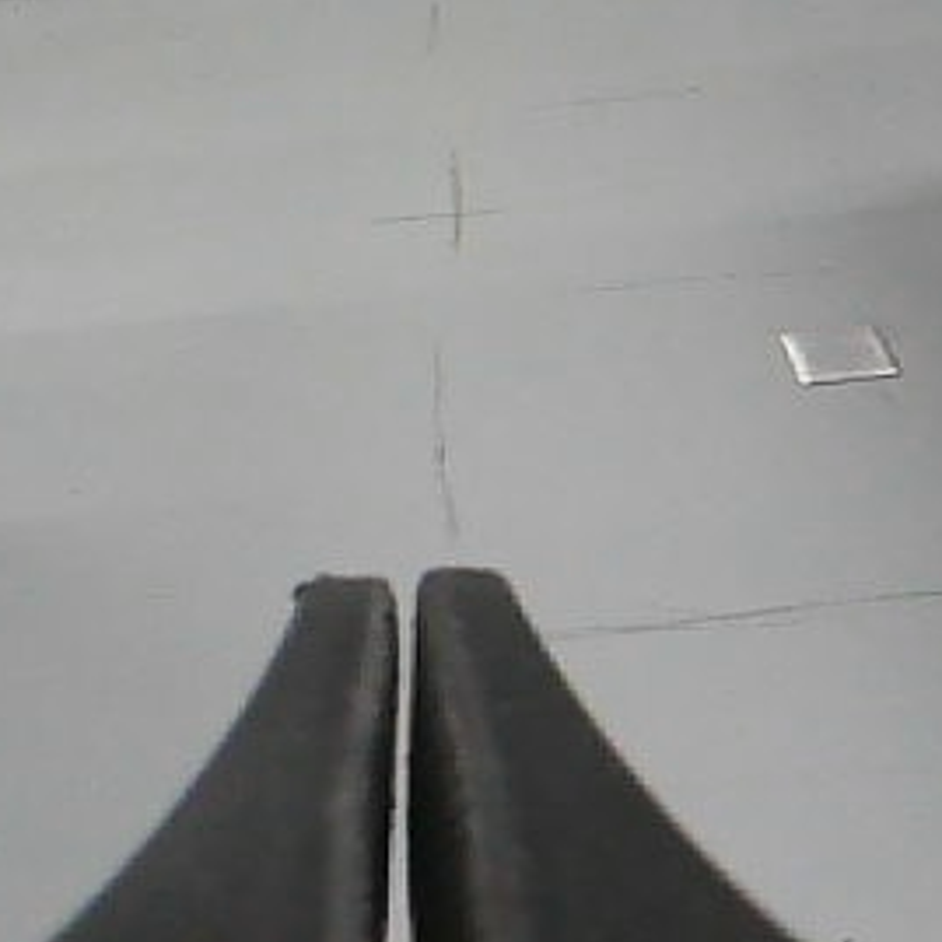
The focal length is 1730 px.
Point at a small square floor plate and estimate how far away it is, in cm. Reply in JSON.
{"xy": [824, 358], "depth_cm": 201.5}
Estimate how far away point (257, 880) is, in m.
0.079
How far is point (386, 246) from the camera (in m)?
2.455
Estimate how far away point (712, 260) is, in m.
2.282
